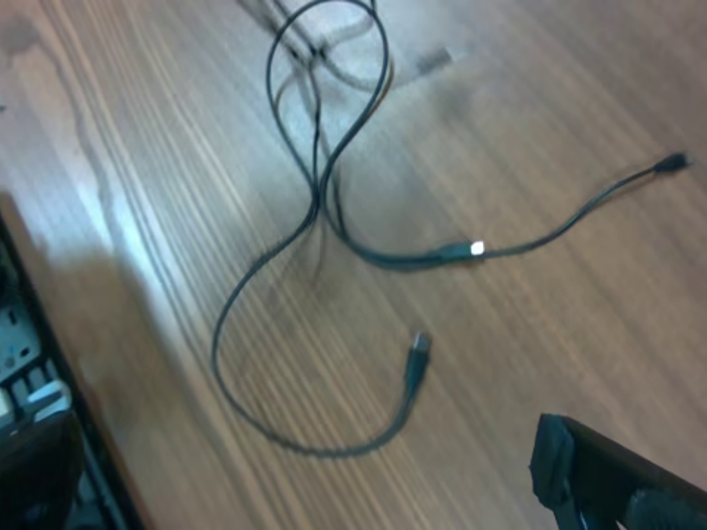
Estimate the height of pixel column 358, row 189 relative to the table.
0.000 m
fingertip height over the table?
0.285 m
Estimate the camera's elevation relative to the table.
0.382 m
